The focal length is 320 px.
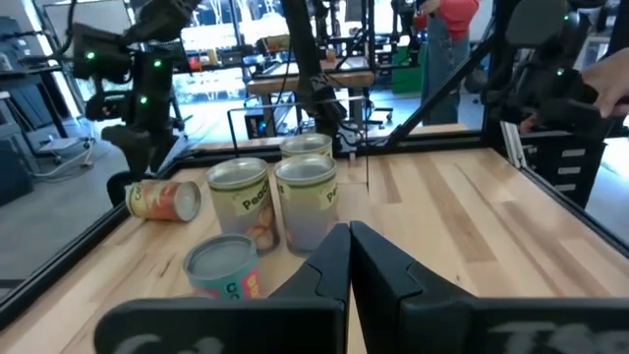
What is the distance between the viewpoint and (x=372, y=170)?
65.6cm

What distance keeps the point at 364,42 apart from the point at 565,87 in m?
1.895

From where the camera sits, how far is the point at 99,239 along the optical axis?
50.7 cm

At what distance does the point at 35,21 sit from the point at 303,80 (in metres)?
4.912

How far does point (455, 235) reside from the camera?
440 millimetres

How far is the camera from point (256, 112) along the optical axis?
2597 millimetres

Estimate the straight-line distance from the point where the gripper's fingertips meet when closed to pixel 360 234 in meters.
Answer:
0.017

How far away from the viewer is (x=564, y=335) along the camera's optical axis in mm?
36

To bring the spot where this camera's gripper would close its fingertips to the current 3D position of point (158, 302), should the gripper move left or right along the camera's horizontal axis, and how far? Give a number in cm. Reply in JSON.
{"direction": "left", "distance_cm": 2.8}

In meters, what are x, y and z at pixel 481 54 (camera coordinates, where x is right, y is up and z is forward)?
(0.324, 0.249, 0.626)

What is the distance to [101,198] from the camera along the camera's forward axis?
2486mm

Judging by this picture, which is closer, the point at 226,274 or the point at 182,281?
the point at 226,274

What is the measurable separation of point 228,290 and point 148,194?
1.125 feet

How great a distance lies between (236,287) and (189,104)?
4.599 metres

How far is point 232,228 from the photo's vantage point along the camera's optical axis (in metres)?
0.348

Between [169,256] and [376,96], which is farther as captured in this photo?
[376,96]

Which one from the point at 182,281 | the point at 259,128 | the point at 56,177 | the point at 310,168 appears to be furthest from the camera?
the point at 56,177

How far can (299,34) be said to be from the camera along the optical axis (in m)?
0.620

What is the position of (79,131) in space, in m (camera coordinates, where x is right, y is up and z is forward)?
(-2.888, 0.594, 3.818)

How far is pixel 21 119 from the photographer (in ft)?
10.537

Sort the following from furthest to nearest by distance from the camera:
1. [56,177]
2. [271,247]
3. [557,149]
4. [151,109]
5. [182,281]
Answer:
[56,177] → [557,149] → [151,109] → [182,281] → [271,247]

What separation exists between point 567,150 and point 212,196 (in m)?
0.754

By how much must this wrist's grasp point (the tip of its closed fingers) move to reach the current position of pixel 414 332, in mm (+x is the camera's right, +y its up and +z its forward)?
(6, -6, -57)

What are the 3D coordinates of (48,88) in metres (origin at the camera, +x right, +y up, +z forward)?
(-2.970, 1.009, 3.480)

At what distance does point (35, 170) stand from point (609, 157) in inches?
192.58

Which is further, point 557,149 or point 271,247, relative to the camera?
point 557,149

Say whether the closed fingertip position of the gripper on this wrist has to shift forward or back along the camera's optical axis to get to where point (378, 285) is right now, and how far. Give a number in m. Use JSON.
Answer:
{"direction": "back", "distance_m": 0.039}
